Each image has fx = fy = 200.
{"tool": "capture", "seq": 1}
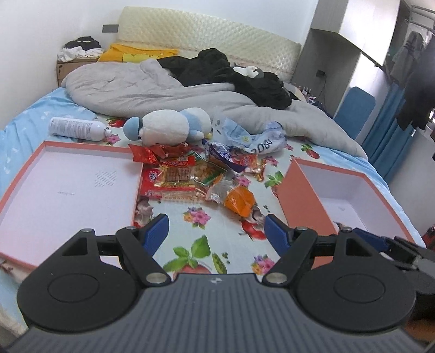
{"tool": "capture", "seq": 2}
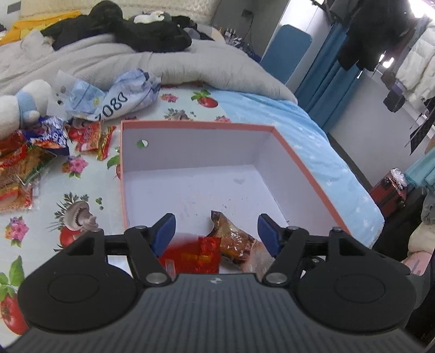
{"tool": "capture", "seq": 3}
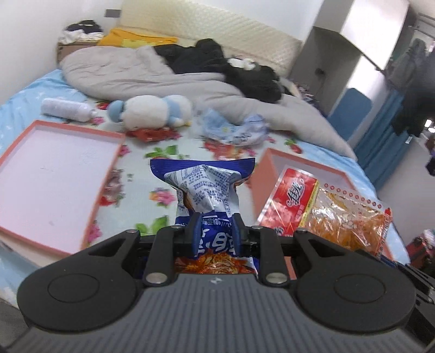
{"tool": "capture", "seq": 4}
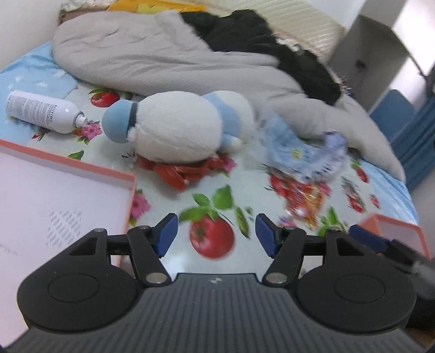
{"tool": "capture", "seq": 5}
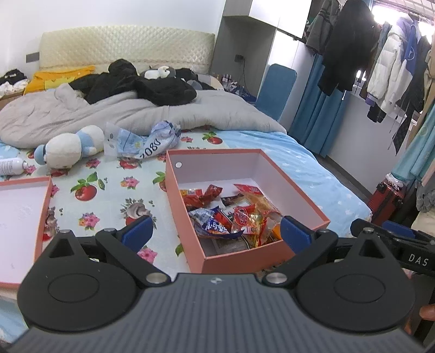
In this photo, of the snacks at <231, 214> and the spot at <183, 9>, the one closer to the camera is the snacks at <231, 214>.
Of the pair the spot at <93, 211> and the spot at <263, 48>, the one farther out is the spot at <263, 48>.
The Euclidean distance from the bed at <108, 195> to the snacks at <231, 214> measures 33.7 cm.
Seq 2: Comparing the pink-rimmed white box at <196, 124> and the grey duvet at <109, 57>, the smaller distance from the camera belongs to the pink-rimmed white box.
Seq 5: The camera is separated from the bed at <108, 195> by 50.5 cm.
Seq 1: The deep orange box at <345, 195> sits 58.7 cm from the camera.
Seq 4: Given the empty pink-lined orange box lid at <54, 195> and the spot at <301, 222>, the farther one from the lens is the spot at <301, 222>.
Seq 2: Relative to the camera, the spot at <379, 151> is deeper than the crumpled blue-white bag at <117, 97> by 119.7 cm.
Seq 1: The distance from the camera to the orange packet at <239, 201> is 44.1 cm.
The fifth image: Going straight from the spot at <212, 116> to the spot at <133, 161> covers 45.3 cm.
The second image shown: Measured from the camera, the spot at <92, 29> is 53.3 cm away.
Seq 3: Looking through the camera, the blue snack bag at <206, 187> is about 15.7 cm away.
